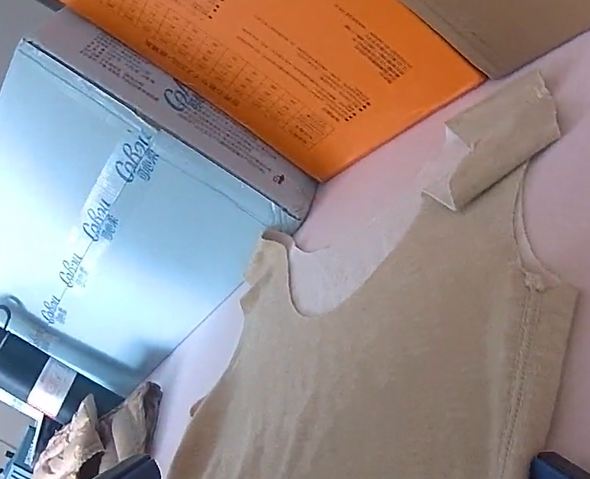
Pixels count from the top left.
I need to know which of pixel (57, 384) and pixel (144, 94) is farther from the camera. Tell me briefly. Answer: Farther: pixel (57, 384)
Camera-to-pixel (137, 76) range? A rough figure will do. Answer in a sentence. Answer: The camera is 429 mm from pixel (137, 76).
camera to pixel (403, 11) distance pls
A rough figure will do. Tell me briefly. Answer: Estimated at 309 mm.
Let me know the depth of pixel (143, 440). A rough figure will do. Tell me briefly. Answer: About 477 mm.
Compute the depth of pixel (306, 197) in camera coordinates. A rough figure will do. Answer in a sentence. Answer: I'd estimate 474 mm.
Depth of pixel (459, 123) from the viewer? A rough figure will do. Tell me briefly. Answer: Roughly 315 mm.
